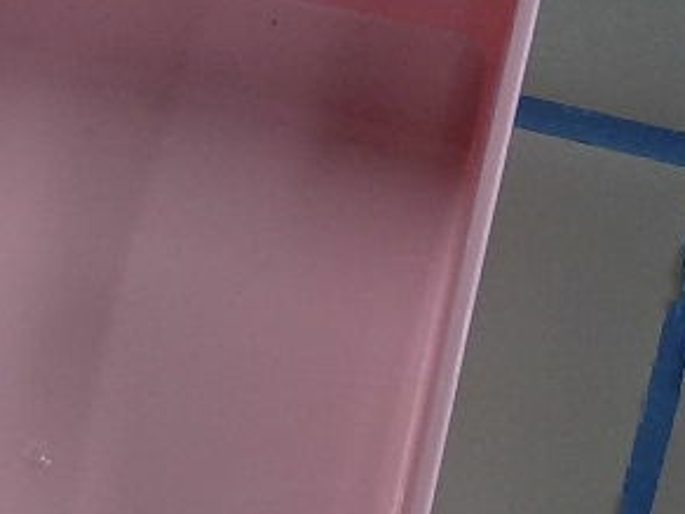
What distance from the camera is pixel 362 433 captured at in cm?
33.2

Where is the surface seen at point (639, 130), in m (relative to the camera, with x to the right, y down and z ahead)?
(0.090, -0.038, 0.326)

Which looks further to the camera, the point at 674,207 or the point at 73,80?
the point at 73,80

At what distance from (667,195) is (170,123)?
0.15m

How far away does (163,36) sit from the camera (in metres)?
0.34

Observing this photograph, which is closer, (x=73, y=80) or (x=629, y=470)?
(x=629, y=470)

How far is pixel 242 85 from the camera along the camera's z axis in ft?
1.11

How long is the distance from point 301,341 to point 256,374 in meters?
0.02

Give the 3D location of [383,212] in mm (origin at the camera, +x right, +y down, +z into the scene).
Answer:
(13, -14, 333)

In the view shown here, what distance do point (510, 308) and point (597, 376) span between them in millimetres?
34

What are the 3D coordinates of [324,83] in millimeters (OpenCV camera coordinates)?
(-5, -53, 336)

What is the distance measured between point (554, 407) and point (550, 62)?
10.5cm

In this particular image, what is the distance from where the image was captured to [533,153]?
330 mm

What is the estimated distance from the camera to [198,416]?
1.112ft

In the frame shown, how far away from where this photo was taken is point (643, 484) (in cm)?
32.3

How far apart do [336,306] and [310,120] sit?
2.26 inches

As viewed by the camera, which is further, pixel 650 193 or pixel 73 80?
pixel 73 80

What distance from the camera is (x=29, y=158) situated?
0.35 m

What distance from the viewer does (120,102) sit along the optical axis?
0.34 metres

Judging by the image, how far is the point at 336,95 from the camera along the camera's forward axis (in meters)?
0.34

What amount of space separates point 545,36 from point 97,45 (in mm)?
138
